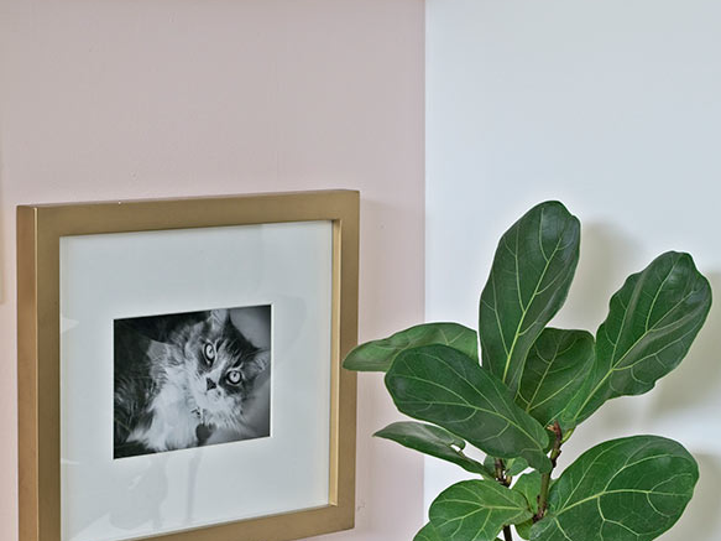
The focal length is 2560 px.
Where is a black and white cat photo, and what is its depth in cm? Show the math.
Location: (191, 379)
Edge pixels: (114, 411), (270, 347)
Apparent span = √((270 − 114)² + (411 − 347)²) = 169 px
True span ≈ 11.9 cm
Depth = focal length × true span / apparent span = 2560 × 11.9 / 169 = 180.3 cm
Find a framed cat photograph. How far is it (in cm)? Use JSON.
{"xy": [184, 379], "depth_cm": 180.3}
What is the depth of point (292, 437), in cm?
189.1
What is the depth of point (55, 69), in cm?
170.7
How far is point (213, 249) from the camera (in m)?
1.81
